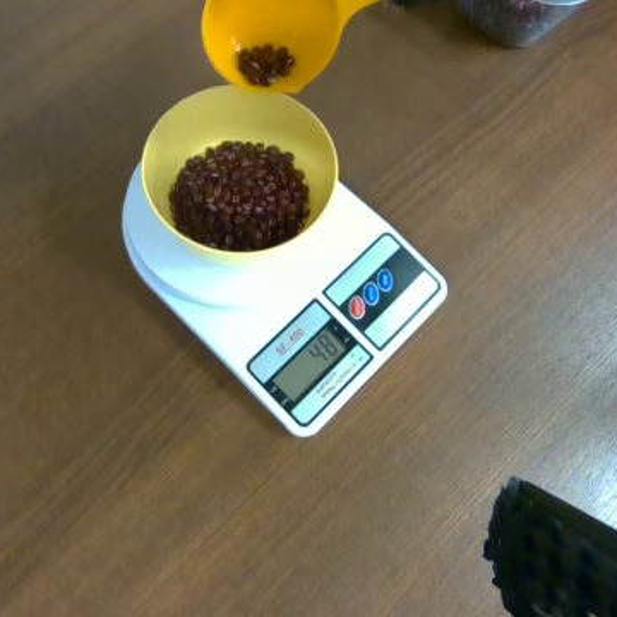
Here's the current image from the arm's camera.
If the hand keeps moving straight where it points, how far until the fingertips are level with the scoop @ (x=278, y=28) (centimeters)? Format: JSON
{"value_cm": 22.8}
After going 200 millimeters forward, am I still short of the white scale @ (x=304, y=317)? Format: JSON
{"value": true}
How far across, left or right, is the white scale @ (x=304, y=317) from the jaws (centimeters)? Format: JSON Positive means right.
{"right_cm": 4.1}
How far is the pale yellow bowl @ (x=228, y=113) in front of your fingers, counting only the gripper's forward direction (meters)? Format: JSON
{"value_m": 0.322}
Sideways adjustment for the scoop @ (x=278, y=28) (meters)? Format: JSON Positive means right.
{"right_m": 0.017}
